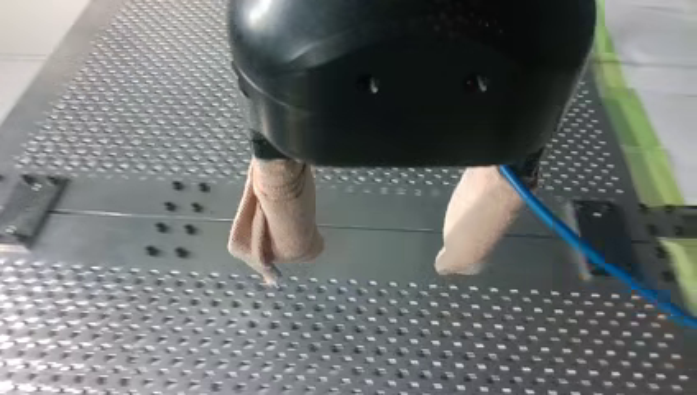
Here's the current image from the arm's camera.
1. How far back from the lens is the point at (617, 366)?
The point at (617, 366) appears at a camera distance of 45cm.
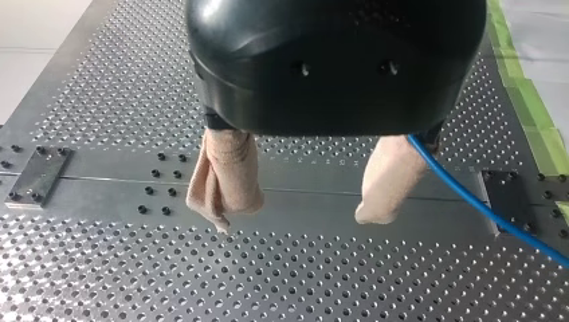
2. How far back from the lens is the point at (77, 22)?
The point at (77, 22) appears at a camera distance of 80cm.
